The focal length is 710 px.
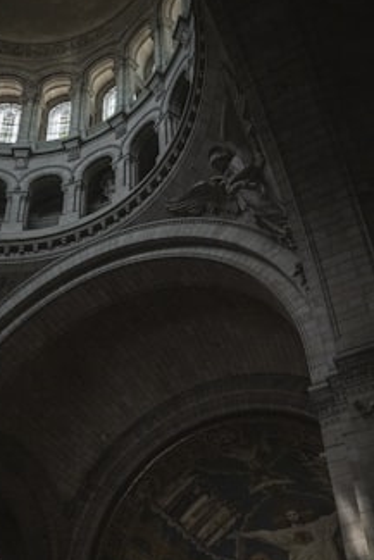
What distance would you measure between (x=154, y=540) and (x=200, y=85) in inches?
523

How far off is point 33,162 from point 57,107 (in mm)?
3126

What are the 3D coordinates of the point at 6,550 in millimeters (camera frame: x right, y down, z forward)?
(-5534, 8255, 20380)

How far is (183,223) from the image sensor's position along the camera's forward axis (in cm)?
1604

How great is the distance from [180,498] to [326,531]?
561cm

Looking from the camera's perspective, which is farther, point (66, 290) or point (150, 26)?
point (150, 26)

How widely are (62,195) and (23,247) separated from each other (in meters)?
2.72

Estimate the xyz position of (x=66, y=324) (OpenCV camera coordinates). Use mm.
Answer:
(-2948, 1151, 17183)

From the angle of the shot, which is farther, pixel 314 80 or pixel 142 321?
pixel 142 321

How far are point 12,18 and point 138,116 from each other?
742cm

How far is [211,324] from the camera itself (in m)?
18.5

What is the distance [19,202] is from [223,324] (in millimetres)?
6613

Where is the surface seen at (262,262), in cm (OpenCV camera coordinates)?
(147, -26, 1414)

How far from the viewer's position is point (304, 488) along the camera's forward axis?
22067 mm

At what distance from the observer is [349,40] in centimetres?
1337

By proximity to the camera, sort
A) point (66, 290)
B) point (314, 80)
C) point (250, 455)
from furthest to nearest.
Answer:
point (250, 455) → point (66, 290) → point (314, 80)

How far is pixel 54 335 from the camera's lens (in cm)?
1718

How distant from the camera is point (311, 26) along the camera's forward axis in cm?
1320

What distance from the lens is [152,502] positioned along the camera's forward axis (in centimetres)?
2063

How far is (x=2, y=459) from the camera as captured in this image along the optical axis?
62.9 ft

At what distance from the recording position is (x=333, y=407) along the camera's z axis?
11122 millimetres

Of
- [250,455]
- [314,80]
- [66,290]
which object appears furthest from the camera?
[250,455]

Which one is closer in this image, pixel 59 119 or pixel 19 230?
pixel 19 230
